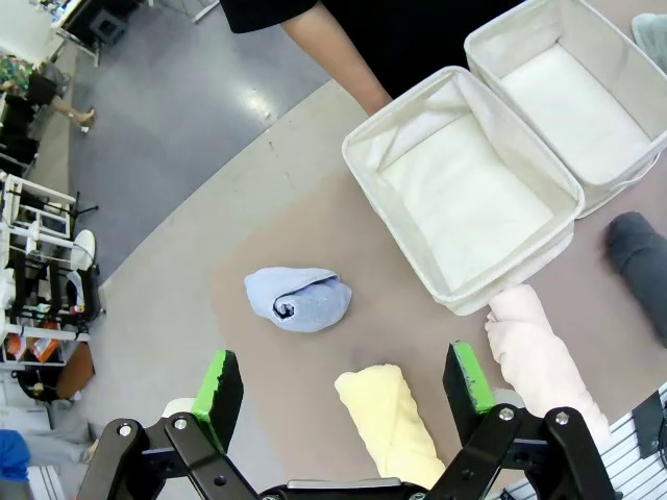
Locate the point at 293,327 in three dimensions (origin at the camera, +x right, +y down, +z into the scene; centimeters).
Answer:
(-5.1, 9.5, 48.4)

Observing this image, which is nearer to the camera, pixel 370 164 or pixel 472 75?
pixel 472 75

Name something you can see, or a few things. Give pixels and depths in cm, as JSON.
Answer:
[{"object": "yellow towel", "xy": [387, 419], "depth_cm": 46.9}]

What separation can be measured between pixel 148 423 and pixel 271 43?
2.451m

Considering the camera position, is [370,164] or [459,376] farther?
[370,164]

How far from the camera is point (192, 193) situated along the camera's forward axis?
2102mm

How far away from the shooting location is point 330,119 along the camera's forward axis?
1752mm

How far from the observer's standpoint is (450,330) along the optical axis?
0.523m

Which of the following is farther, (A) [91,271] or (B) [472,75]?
(A) [91,271]

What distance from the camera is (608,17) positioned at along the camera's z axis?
0.472 m

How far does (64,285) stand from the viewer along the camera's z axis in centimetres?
226.2

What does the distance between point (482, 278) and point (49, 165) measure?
4.701 meters

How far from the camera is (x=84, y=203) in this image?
2.745m

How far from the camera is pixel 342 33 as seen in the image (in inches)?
20.27

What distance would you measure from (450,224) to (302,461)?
18.13 inches

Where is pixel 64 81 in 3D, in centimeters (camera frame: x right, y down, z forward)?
(-355.4, -228.7, 371.9)

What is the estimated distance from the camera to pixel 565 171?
14.77 inches

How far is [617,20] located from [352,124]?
1322mm
